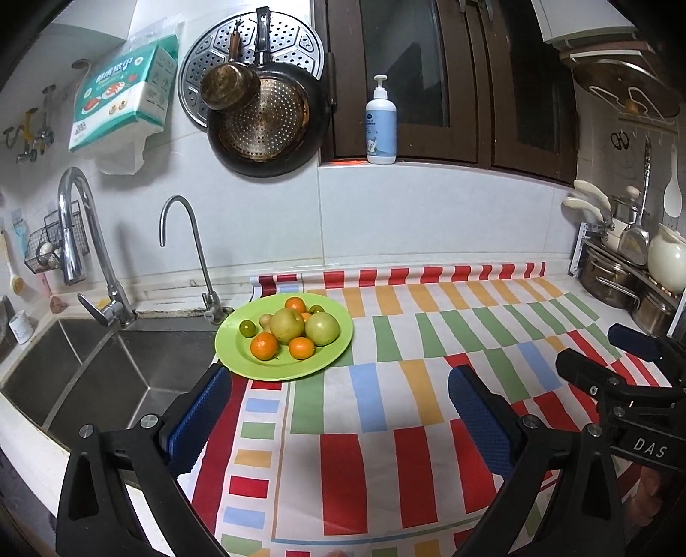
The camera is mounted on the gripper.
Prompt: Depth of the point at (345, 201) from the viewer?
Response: Approx. 0.489 meters.

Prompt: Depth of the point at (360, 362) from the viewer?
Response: Approx. 0.361 meters.

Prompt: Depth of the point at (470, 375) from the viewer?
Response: Approx. 0.095 meters.

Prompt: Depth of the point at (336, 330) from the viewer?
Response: Approx. 0.380 meters.

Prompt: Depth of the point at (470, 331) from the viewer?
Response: Approx. 0.402 meters.

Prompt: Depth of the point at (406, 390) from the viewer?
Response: Approx. 0.309 meters.

